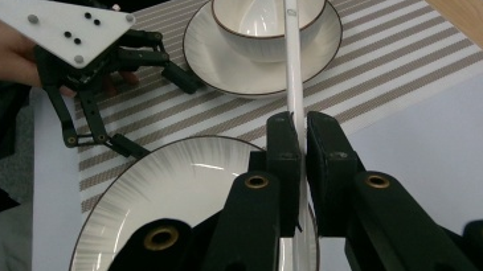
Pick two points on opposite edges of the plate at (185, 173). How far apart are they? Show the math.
True size ≈ 15.2 cm
Opposite edges: (76, 242), (252, 145)
Size in pixels = √((252 − 76)² + (242 − 145)²) = 201 px
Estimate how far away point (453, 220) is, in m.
0.237
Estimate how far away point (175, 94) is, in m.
0.330
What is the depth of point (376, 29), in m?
0.353
